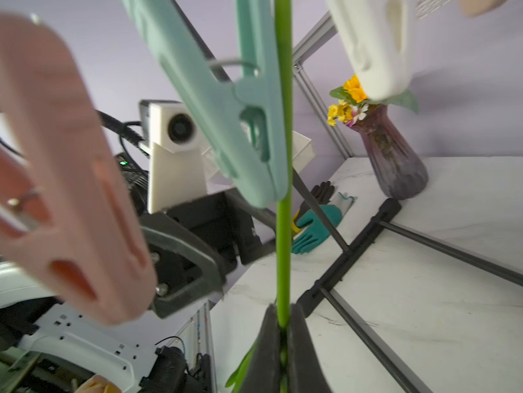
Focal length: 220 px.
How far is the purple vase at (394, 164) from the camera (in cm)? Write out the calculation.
True size ~ 20.3 cm
Edges: (365, 117), (414, 195)
Apparent size = sqrt((414 - 365)**2 + (195 - 117)**2) = 92 px
Distance from the camera = focal length * true size / apparent size = 220 * 20.3 / 92 = 48.5 cm
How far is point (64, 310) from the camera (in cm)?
37.4
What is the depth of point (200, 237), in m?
0.183
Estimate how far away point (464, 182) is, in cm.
43.5
